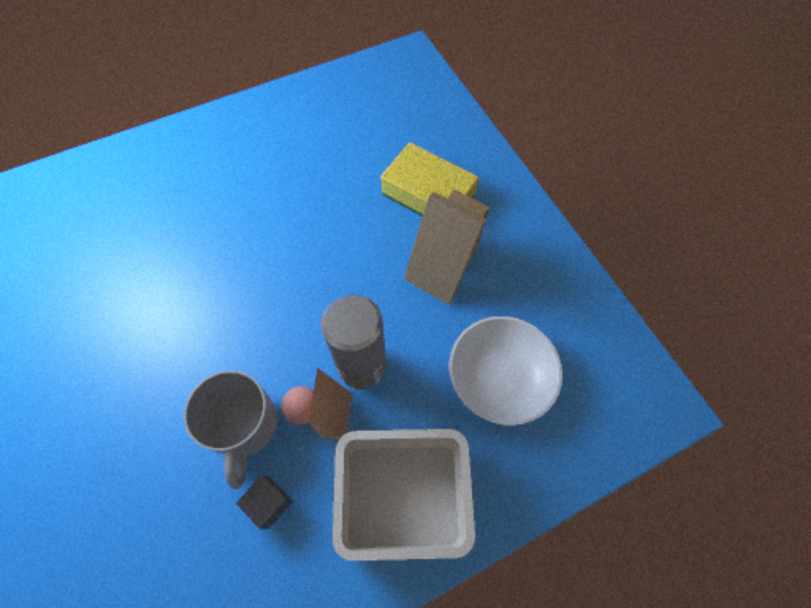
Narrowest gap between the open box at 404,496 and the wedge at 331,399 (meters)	0.008
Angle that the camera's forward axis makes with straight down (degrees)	25
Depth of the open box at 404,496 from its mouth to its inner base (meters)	0.059
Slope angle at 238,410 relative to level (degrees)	0
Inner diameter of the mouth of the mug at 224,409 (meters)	0.070
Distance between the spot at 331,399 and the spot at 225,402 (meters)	0.125
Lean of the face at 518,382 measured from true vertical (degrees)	90
